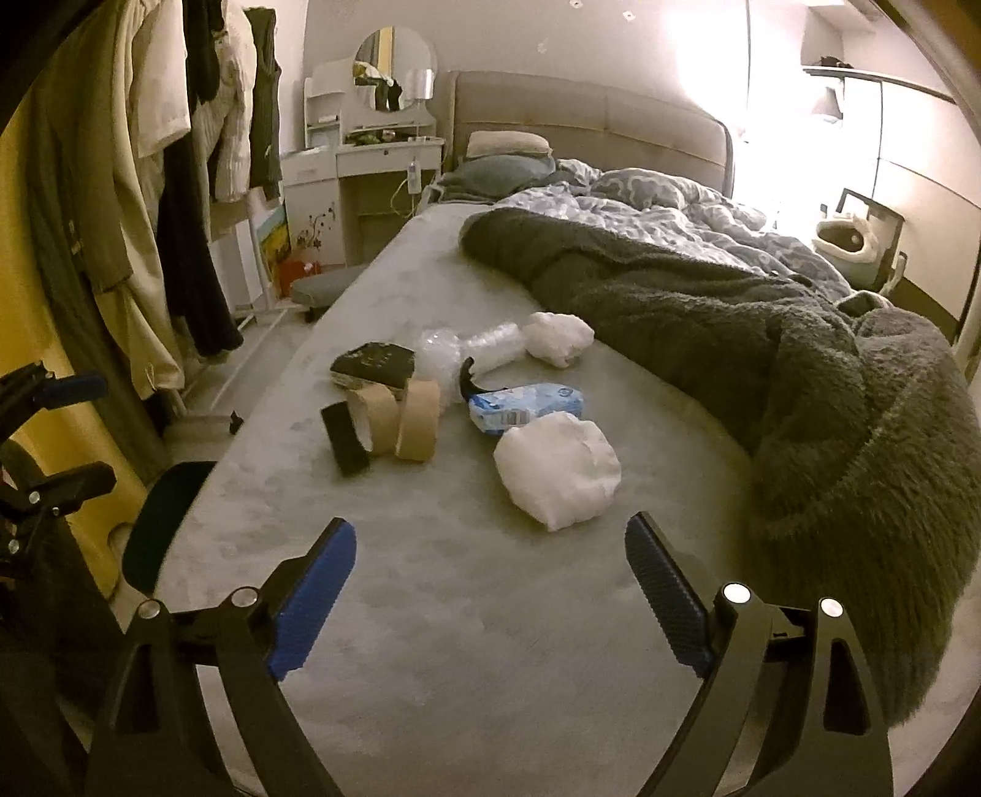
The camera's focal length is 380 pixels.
**Which way must the dark packet move to reach the blue-white wrapper, left or right?**
Right

**For grasp planning: is the width of the small white wad at x=560, y=338 more than 10 cm? Answer yes or no.**
No

**Quick one: is the rack at x=262, y=332 closer to the lens than the dark packet, or farther?**
Farther

